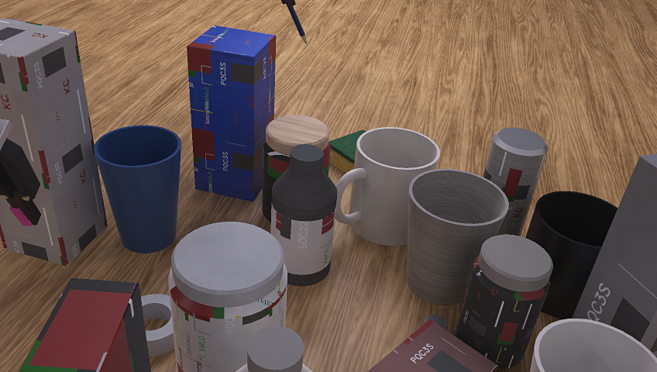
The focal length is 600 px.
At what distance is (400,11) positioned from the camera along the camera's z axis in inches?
52.46

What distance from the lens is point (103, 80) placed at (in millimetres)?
933

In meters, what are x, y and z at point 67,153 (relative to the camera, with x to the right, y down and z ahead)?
(-0.237, -0.029, 0.550)

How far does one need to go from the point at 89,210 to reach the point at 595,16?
4.092ft

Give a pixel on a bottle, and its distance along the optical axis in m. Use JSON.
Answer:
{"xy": [304, 216], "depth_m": 0.541}

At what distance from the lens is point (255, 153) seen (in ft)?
2.187

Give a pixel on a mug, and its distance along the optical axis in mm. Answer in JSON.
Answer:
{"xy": [385, 183], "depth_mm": 608}

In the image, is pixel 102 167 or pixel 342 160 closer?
pixel 102 167

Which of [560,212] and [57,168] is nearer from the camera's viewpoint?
[57,168]

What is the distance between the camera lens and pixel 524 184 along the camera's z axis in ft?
1.930

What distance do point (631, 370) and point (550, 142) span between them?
1.625ft

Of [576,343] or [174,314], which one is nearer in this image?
[174,314]

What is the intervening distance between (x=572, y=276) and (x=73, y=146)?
47.1 cm

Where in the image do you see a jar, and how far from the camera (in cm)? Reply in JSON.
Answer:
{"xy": [504, 298], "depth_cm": 47.1}

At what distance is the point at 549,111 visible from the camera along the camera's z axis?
0.960 metres

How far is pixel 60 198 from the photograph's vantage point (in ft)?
1.816

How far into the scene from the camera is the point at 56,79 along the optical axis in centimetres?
51.3

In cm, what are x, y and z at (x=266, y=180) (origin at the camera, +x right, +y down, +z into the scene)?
(-6.6, -0.6, 63.8)

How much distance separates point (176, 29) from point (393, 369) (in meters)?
0.866

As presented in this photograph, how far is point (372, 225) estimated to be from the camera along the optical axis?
64.2 cm

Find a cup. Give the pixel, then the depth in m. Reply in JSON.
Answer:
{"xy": [142, 186], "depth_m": 0.556}
